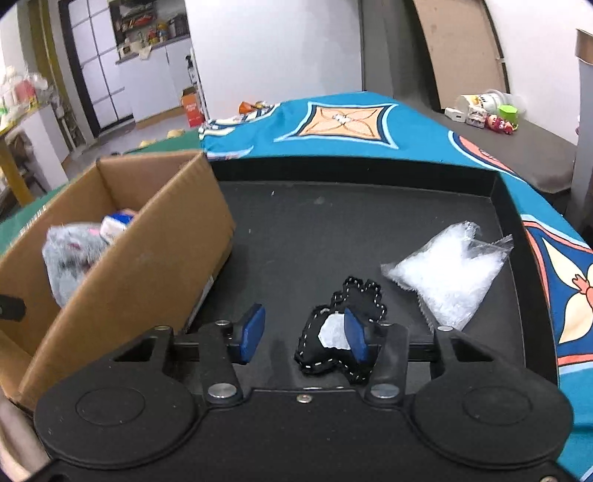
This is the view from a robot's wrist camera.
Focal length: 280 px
What is the depth value of the surface at <99, 113>? Give it in cm. Digits only.
221.7
What is the depth value of the surface at <211, 361>? Give it in cm. Digits only.
6.9
What is the depth value of the surface at <392, 183>? Give it in cm. Digits only.
27.5
